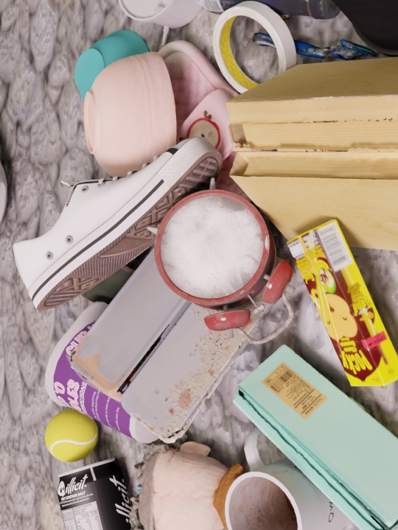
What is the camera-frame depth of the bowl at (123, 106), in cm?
74.0
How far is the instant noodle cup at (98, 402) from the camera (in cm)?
75.5
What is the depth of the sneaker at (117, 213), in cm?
69.0
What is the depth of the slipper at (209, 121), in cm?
72.7
